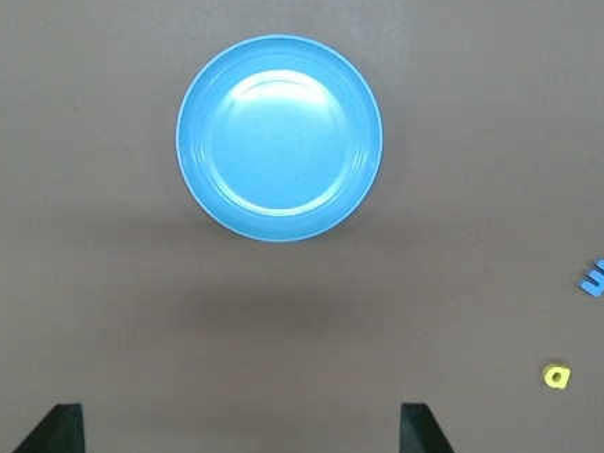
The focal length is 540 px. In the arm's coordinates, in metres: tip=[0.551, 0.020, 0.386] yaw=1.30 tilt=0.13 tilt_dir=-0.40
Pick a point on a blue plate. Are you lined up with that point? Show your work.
Blue plate: pixel (280, 136)
Where the gripper would land: (273, 193)
Error right in the image ≈ 0.009 m
Error up in the image ≈ 0.057 m
Image right, in the arm's axes = (cos(yaw), sin(yaw)) = (cos(1.30), sin(1.30)) = (0.267, 0.964)
Image up, in the arm's axes = (-sin(yaw), cos(yaw)) = (-0.964, 0.267)
Move = error right × image right + error up × image up = 0.009 × (0.267, 0.964) + 0.057 × (-0.964, 0.267) = (-0.053, 0.024) m
New position = tip + move = (0.551, 0.020) + (-0.053, 0.024) = (0.498, 0.044) m
Length of the move = √((-0.053)² + 0.024²) = 0.058 m
Lined up (within 0.02 m)? 0.058 ≥ 0.02, so no
